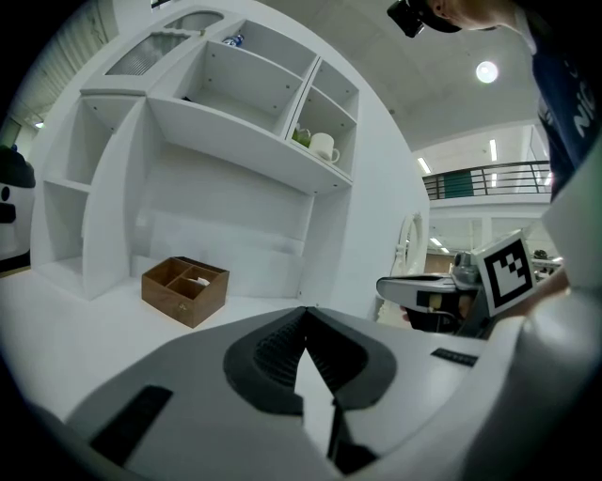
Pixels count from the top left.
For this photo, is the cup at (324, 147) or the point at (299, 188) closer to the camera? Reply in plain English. the cup at (324, 147)
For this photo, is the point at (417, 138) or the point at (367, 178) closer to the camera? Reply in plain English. the point at (367, 178)
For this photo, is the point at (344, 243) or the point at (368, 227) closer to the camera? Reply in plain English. the point at (344, 243)
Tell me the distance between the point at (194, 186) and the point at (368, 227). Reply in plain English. 95.4 centimeters or so.
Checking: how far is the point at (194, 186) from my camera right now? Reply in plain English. The depth is 43.8 centimeters.
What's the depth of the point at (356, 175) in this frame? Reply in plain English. Somewhere near 49.7 centimeters.
